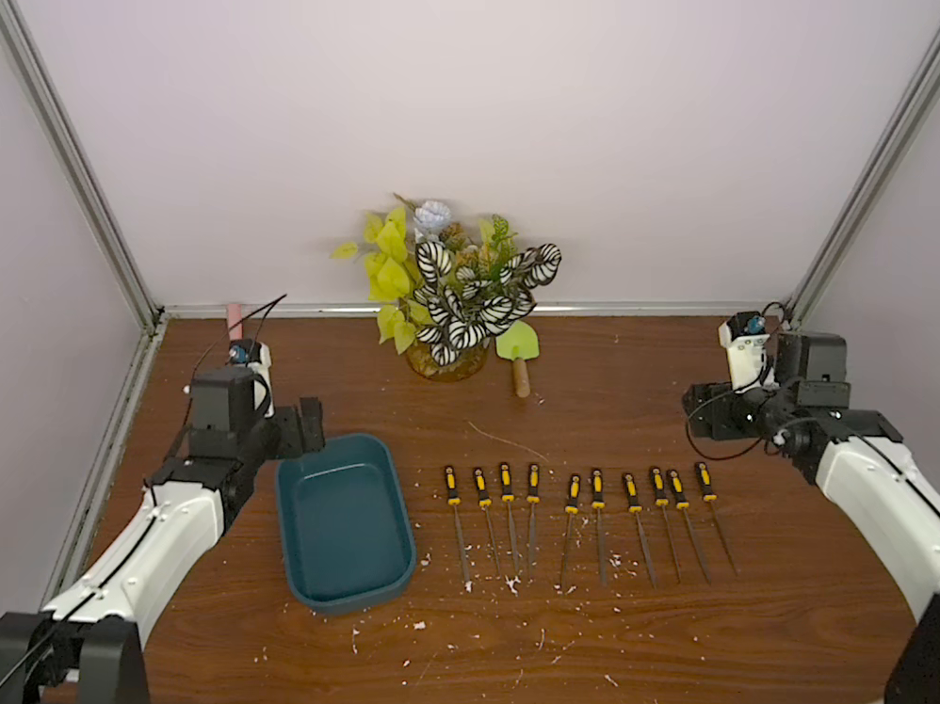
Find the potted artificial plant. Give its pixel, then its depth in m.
(442, 291), 0.901 m
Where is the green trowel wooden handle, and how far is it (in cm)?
(521, 345), 119.3 cm
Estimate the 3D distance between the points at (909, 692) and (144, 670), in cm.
51.8
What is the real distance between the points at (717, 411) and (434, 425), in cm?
43.9
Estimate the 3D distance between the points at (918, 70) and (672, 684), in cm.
87.6
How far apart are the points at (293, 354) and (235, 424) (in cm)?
49.8
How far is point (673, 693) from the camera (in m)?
0.827
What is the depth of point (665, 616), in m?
0.887
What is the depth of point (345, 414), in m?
1.103
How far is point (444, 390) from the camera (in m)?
1.134
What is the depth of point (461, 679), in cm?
84.0
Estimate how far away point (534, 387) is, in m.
1.117
